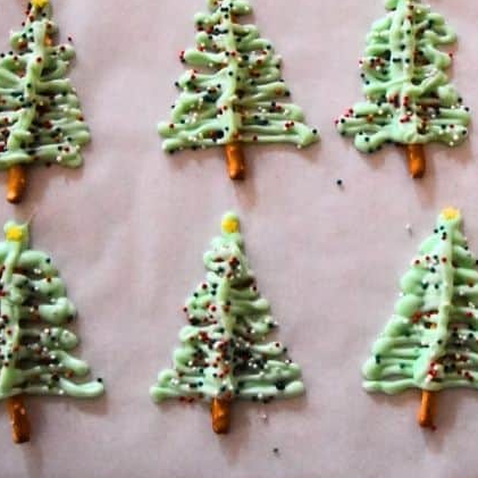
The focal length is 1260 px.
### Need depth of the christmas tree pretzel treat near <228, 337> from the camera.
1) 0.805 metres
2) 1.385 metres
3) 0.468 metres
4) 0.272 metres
3

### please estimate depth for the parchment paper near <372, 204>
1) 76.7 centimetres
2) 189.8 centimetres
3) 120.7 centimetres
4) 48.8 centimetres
4

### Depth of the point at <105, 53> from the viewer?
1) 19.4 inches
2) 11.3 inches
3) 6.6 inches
1

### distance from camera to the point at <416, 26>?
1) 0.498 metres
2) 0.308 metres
1

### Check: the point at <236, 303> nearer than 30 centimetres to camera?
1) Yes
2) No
2

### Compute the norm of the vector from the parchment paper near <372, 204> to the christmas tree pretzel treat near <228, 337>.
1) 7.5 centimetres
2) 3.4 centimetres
1

